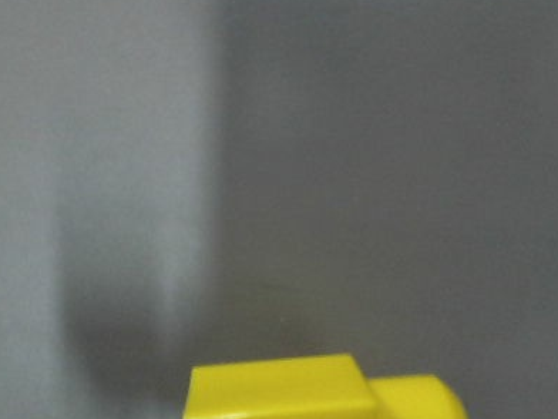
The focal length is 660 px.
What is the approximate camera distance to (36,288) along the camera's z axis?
0.538 ft

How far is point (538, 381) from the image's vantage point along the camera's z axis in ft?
0.565

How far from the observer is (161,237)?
164 millimetres

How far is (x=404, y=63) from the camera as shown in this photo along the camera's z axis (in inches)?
6.41

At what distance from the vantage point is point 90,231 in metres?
0.163

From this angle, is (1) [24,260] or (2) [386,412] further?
(1) [24,260]

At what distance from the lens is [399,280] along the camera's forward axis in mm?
168

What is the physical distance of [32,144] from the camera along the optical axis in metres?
0.161

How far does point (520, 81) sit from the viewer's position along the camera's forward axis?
0.165 metres

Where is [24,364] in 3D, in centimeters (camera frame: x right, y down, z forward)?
(-6.4, 3.9, 16.6)

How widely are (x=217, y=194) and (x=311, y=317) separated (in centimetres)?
3.9

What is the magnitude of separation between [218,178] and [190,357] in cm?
4.6

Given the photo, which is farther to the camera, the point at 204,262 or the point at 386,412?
the point at 204,262

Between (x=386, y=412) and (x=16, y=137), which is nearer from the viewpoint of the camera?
(x=386, y=412)

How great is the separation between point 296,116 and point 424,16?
0.040 meters

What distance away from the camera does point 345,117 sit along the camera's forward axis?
0.164 meters

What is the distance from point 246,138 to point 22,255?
2.46 inches

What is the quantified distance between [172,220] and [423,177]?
0.064 m

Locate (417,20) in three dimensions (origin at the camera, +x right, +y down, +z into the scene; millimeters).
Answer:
(34, -46, 162)

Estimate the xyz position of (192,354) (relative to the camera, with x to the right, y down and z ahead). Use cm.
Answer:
(-2.2, 3.7, 16.7)

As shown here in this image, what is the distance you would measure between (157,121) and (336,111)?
0.144 feet
